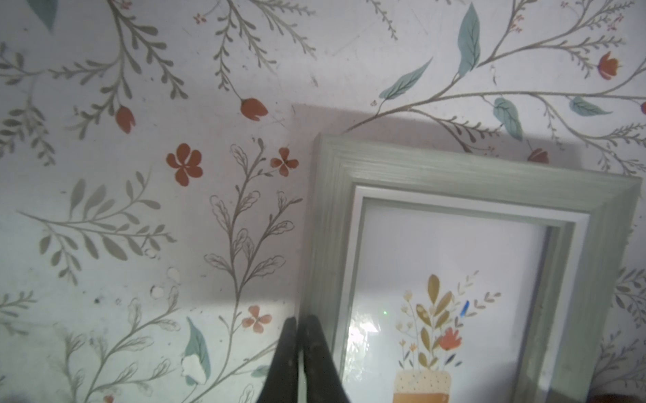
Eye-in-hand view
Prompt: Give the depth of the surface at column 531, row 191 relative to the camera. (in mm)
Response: 98 millimetres.

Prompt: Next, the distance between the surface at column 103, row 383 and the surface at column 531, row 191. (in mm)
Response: 213 millimetres.

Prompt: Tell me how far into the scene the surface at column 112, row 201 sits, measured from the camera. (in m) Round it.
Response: 0.09 metres.

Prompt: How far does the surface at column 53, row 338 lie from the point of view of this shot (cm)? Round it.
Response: 10 centimetres.

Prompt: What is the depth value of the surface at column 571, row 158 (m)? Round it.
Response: 0.12 metres.

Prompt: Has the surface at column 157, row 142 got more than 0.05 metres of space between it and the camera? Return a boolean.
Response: True

